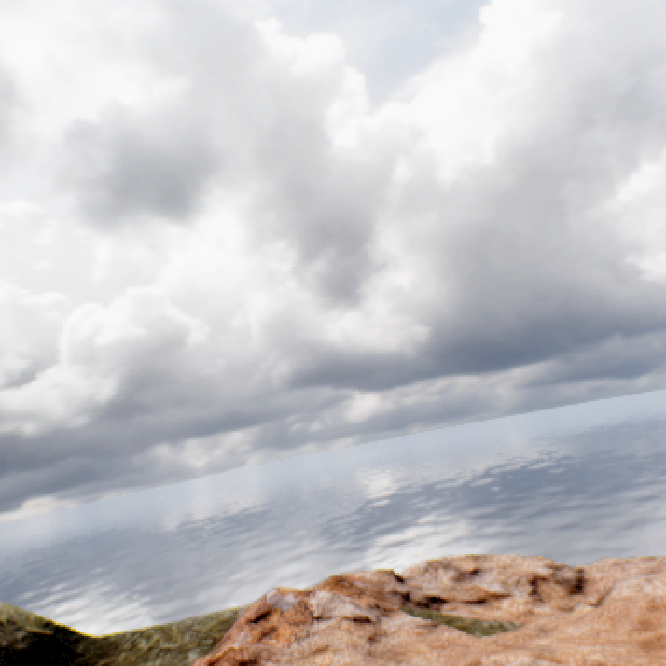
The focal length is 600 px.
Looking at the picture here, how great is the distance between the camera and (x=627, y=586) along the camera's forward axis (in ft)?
130

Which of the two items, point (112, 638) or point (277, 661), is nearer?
point (277, 661)

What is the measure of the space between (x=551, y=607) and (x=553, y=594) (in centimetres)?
183

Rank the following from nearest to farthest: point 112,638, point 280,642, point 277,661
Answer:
1. point 277,661
2. point 280,642
3. point 112,638

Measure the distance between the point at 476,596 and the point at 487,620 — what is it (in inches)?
178

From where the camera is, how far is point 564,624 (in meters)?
33.5

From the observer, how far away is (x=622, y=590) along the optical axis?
39.6m

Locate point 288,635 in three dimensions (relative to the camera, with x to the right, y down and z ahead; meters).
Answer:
(-1.95, 12.83, 25.14)

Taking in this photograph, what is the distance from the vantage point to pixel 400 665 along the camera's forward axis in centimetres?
2289

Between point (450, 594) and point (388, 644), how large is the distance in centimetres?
1433

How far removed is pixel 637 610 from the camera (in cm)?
3236

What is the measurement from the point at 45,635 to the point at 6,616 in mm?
2266

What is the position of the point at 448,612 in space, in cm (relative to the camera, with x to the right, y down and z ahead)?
(654, 1628, 3469)

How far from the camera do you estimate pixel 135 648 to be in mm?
30335

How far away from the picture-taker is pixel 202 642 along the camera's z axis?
29.9m

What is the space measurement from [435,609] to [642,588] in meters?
14.4

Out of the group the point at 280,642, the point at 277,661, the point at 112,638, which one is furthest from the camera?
the point at 112,638

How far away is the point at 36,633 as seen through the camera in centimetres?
3021

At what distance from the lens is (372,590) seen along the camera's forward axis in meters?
33.7

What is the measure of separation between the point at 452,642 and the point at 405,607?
7673 millimetres

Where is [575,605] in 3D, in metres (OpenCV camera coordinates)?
(15.24, 17.48, 38.52)
